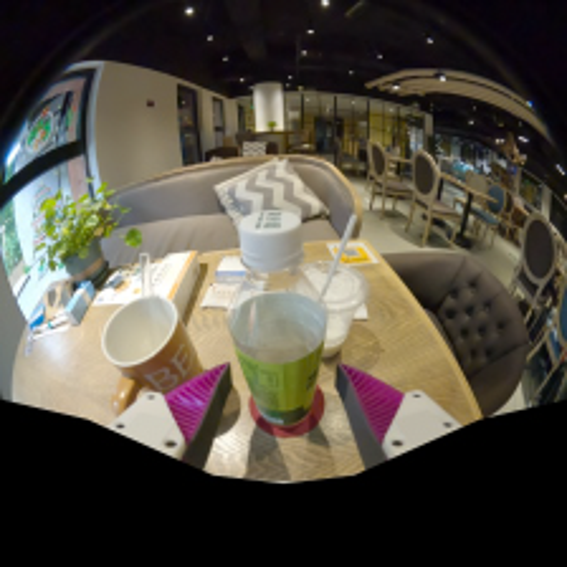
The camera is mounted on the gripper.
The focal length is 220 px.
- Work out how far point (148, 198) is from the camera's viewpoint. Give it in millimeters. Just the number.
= 1236
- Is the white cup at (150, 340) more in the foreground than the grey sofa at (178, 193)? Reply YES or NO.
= YES.
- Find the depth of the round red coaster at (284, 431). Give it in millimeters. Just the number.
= 208
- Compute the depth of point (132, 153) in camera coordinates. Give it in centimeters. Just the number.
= 155.0
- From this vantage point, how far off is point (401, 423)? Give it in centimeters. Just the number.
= 6.9
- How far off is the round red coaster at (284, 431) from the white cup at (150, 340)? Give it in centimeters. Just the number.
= 18.3
